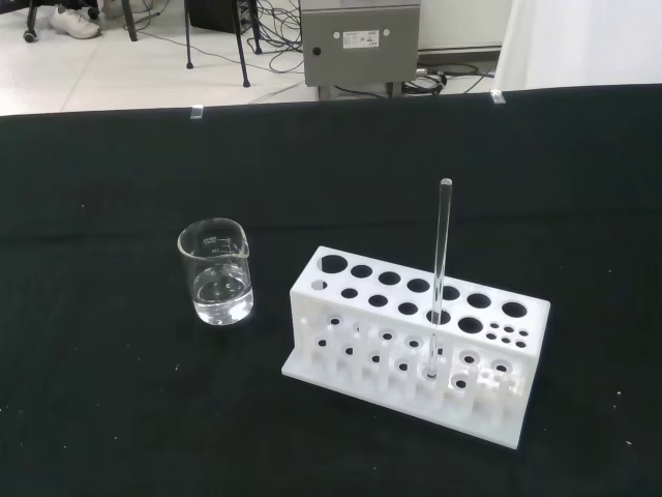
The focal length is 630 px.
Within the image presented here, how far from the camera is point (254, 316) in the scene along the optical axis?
2.272 feet

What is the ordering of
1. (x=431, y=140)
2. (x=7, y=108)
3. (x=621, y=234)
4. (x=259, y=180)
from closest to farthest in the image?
(x=621, y=234) < (x=259, y=180) < (x=431, y=140) < (x=7, y=108)

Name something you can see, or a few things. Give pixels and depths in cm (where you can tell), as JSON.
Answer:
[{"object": "white test tube rack", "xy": [413, 341], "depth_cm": 56.9}, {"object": "clear glass rod", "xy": [441, 259]}, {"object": "small glass beaker", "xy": [216, 271]}, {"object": "grey box", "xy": [360, 38], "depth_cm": 252.4}]

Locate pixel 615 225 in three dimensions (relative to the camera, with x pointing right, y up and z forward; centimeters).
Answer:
(35.1, 3.0, 79.4)

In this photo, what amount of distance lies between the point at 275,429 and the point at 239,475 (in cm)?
5.3

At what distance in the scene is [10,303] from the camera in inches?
28.37

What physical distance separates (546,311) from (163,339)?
0.39m

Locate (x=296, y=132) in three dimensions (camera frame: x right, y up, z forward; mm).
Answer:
(-59, 186, 996)

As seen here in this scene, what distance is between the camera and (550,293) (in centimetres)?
70.5

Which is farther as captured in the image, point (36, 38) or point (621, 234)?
point (36, 38)

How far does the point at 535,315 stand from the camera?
55.8 cm

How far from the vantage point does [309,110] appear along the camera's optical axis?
3.448 feet

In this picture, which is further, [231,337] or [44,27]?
[44,27]

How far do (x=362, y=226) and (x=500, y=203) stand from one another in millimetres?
188

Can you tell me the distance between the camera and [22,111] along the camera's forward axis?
8.985ft

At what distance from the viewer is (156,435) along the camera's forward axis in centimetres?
58.2

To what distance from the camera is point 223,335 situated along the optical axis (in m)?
0.67

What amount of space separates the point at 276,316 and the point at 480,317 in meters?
0.23
